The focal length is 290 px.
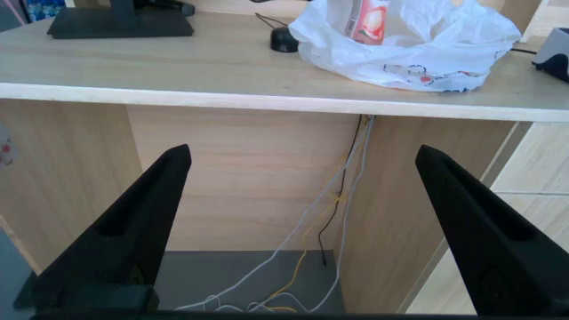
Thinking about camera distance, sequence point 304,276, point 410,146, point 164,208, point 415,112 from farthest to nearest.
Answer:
point 304,276 > point 410,146 > point 415,112 > point 164,208

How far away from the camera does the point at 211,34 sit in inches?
22.06

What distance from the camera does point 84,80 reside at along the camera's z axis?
1.109 ft

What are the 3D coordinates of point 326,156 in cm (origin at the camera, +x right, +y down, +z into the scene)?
(14.0, -4.0, 98.5)

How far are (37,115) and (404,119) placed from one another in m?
0.763

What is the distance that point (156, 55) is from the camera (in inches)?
17.09

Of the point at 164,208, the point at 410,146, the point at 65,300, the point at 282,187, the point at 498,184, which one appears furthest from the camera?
the point at 282,187

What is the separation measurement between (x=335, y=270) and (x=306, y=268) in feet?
0.403

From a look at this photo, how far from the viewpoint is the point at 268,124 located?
2.962ft

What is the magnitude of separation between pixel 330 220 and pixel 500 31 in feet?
2.770

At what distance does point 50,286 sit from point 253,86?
326 millimetres

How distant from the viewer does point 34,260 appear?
1.780ft

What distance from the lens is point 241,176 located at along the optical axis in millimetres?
1028

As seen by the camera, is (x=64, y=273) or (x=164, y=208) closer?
(x=64, y=273)

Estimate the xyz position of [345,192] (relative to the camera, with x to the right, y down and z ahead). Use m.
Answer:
(0.220, 0.091, 1.069)

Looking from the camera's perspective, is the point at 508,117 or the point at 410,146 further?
the point at 410,146

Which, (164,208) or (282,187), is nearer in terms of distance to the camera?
(164,208)

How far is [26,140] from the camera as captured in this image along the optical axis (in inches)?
19.67

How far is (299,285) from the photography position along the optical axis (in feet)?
3.841

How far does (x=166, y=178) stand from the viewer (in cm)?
10.4

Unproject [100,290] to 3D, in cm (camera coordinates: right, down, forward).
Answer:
(-4.1, 2.7, 6.4)

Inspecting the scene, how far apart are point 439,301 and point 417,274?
0.114 metres

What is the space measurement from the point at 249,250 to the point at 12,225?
89.1cm
